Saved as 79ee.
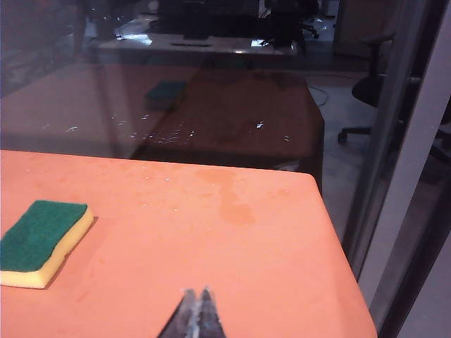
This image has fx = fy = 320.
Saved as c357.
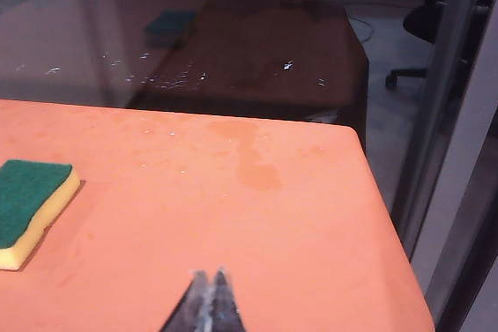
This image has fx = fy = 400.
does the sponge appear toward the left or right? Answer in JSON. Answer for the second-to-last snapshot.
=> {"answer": "left"}
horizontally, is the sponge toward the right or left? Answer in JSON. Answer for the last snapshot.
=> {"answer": "left"}
